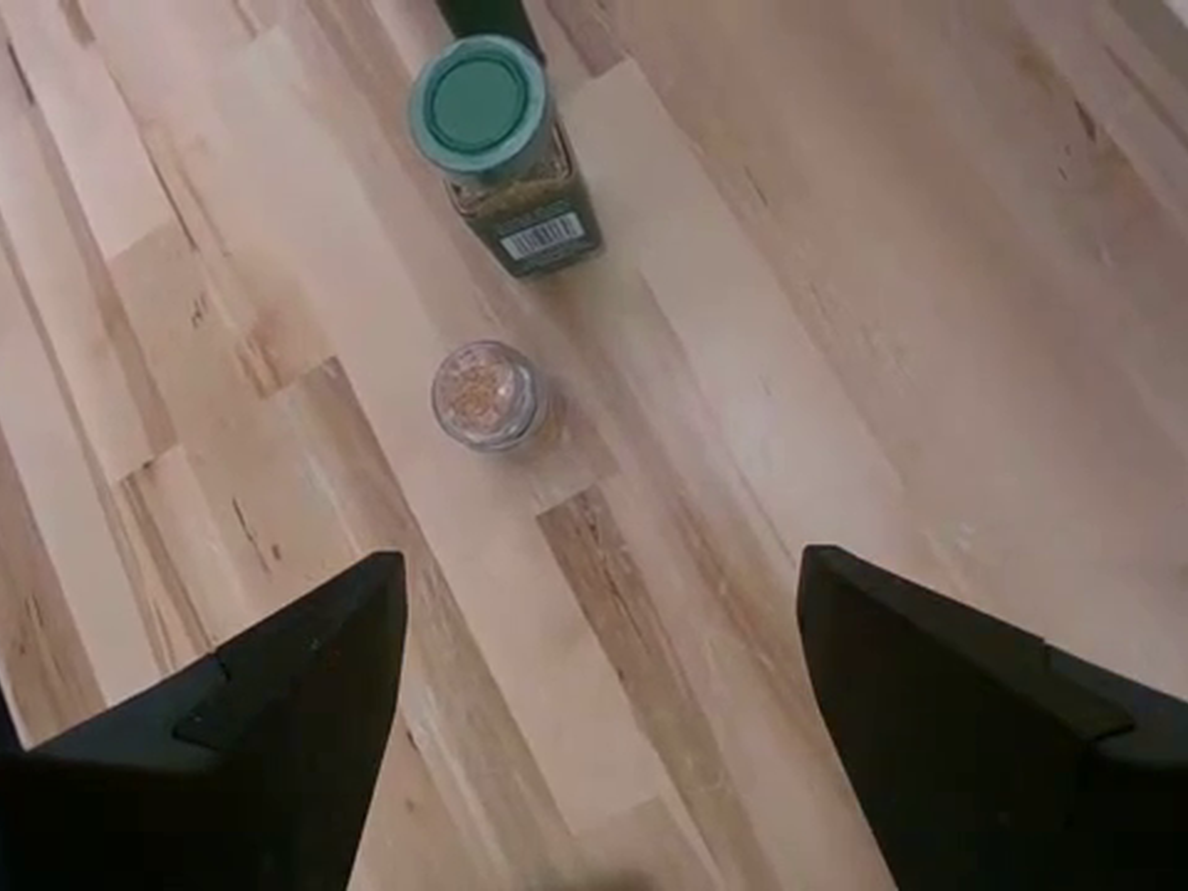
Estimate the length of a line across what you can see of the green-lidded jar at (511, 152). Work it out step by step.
Actual size ≈ 4.0 cm
Endpoints: (447, 177), (563, 133)
Size in pixels = √((563 − 447)² + (177 − 133)²) = 124 px
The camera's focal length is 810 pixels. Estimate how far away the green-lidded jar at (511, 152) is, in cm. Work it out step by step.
Distance from the camera = focal length × actual size ÷ size in pixels = 810 × 4.0 ÷ 124 = 26.1 cm
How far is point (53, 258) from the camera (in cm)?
41.1
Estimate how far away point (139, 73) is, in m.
0.41
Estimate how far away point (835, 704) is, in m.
0.10
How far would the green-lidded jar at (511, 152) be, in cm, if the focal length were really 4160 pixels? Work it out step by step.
Distance from the camera = focal length × actual size ÷ size in pixels = 4160 × 4.0 ÷ 124 = 134.2 cm
